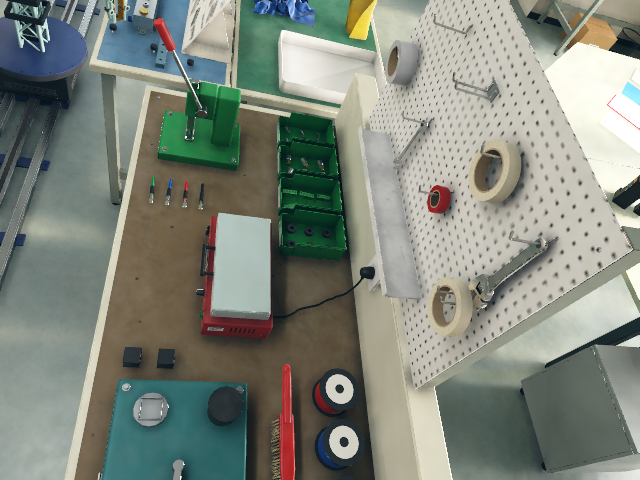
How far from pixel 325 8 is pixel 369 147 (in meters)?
1.349

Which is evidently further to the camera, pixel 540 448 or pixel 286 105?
pixel 540 448

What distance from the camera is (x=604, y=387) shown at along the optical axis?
201.0 centimetres

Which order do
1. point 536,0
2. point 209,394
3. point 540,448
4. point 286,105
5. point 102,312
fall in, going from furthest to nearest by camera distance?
point 536,0
point 540,448
point 286,105
point 102,312
point 209,394

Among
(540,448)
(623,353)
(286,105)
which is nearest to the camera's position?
(286,105)

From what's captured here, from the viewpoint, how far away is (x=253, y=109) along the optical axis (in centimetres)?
182.8

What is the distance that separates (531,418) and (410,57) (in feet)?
6.375

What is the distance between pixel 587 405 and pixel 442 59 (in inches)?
67.41

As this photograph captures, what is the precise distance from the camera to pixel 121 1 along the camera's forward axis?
1.698 meters

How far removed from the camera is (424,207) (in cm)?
116.2

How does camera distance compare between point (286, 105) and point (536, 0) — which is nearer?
point (286, 105)

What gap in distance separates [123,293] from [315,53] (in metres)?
1.389

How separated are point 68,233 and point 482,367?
7.147 feet

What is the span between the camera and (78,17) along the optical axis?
3.058 metres

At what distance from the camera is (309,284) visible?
1476 millimetres

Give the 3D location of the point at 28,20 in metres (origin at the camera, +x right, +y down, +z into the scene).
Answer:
(-1.396, -1.051, 2.292)

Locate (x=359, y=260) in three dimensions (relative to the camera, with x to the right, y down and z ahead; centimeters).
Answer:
(12.3, 6.4, 149.1)

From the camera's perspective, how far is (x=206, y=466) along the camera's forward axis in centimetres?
105.8

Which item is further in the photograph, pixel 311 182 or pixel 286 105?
pixel 286 105

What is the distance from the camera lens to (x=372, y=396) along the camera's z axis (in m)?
1.286

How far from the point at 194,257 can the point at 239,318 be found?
27.2cm

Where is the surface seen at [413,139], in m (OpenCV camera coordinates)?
(0.238, -0.256, 1.218)

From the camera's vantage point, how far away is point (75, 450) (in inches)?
41.82
